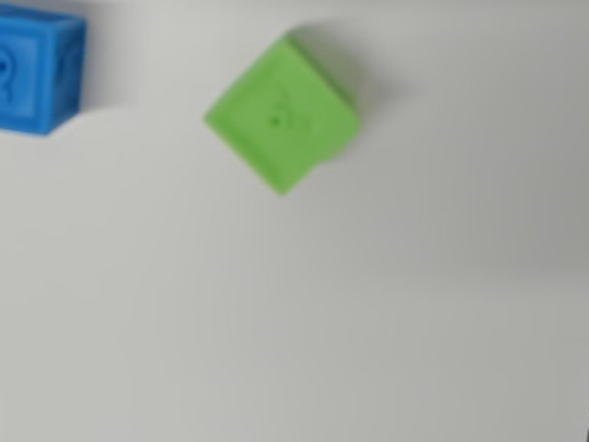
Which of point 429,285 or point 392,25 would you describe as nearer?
point 392,25

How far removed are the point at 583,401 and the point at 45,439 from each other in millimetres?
323

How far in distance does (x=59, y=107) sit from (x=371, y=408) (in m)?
0.25

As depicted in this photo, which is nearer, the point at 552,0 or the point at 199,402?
the point at 552,0

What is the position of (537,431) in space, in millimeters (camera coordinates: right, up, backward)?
(144, -125, -471)

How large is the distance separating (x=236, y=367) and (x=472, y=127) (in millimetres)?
196

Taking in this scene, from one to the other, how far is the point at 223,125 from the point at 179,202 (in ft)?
0.27

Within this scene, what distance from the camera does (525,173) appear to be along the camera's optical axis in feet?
1.38

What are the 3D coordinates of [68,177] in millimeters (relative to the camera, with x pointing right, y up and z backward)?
(-126, 24, -434)

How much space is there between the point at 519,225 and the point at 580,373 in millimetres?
99

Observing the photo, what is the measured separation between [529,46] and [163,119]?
0.20 meters

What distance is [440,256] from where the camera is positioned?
0.44 metres

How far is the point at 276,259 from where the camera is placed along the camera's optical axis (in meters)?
0.44

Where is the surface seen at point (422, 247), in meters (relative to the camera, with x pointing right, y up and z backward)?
(0.072, -0.015, -0.437)

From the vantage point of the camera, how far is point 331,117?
364mm

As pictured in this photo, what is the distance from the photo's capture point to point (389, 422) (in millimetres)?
474

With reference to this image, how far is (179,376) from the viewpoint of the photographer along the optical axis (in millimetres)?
470

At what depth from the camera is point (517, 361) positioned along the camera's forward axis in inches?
17.99

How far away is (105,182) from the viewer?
434 mm

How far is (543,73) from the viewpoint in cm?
40.3

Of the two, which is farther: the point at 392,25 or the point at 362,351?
the point at 362,351
